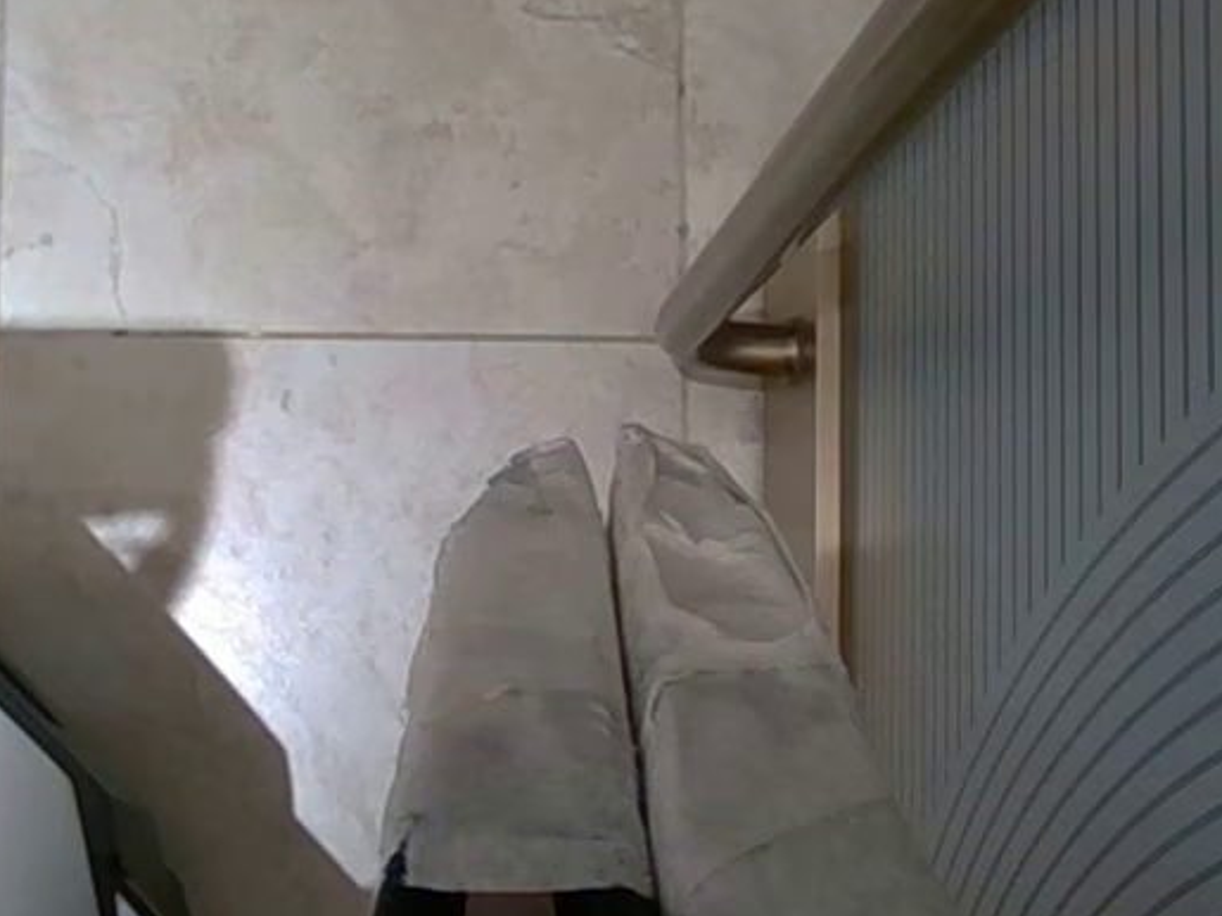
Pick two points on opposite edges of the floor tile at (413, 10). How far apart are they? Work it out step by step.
Physical size ≈ 32.3 cm
Opposite edges: (8, 10), (675, 10)
Size in pixels = 675 - 8 = 667 px
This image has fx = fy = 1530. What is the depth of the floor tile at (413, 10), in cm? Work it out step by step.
Depth = focal length * physical size / size in pixels = 1530 * 32.3 / 667 = 74.1 cm
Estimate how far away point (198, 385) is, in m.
0.726
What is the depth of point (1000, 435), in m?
0.468
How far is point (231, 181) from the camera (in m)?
0.732
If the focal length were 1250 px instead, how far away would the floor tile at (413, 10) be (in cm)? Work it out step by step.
Depth = focal length * physical size / size in pixels = 1250 * 32.3 / 667 = 60.5 cm
